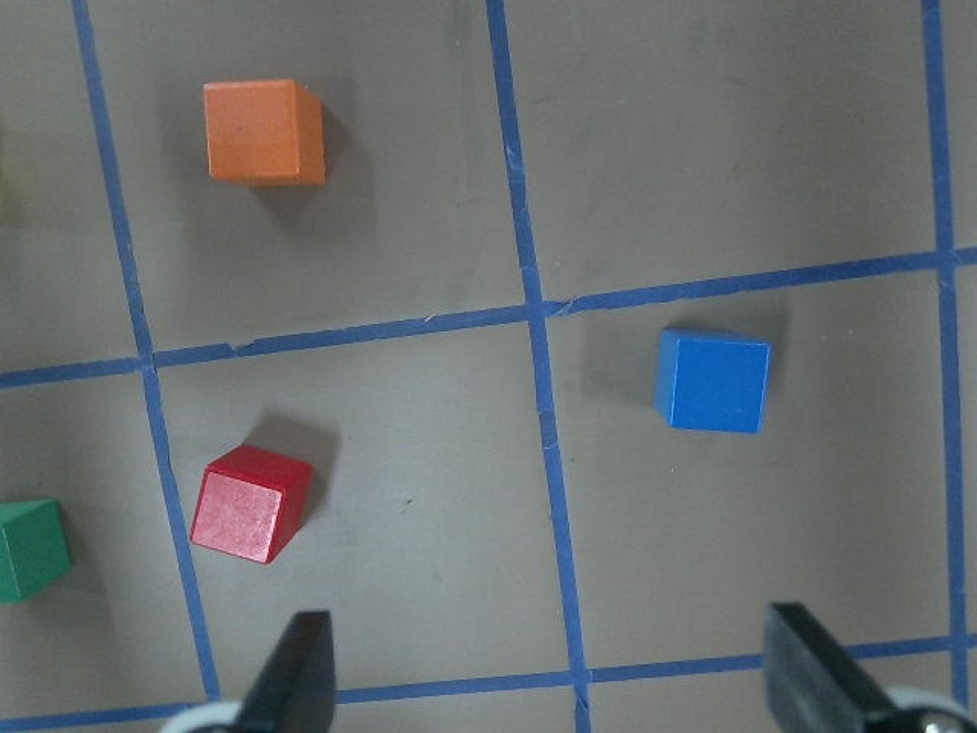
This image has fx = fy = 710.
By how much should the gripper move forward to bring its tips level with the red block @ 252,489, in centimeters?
23.8
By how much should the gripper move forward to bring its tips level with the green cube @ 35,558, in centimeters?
27.0
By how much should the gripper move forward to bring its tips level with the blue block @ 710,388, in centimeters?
21.6
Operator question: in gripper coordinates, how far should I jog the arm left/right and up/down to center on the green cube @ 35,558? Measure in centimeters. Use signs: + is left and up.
(+29.7, -9.2)
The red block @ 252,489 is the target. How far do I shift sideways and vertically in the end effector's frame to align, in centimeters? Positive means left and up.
(+14.8, -3.8)
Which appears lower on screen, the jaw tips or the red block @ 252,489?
the jaw tips
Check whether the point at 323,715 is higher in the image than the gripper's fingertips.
no
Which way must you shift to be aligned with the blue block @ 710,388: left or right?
right
